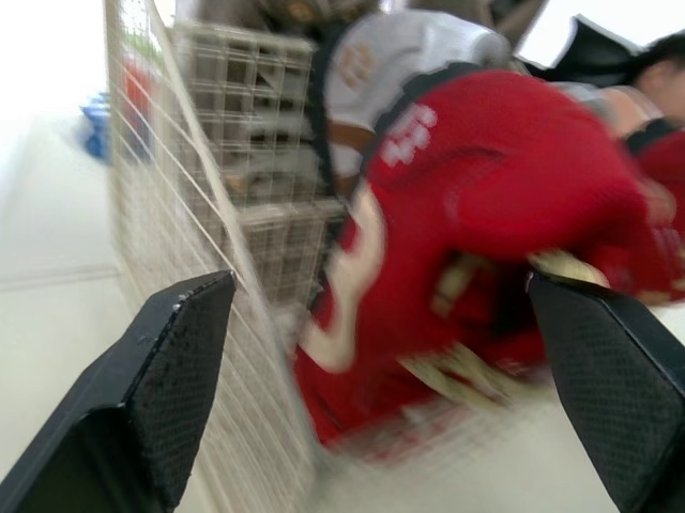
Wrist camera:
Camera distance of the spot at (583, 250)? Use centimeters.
8.9 cm
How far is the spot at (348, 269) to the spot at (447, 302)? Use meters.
0.028 m
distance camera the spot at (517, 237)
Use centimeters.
8.0 cm
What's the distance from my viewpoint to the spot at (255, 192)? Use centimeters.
22.3 cm
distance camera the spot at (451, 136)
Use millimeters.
99 mm
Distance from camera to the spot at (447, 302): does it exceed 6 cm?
Yes
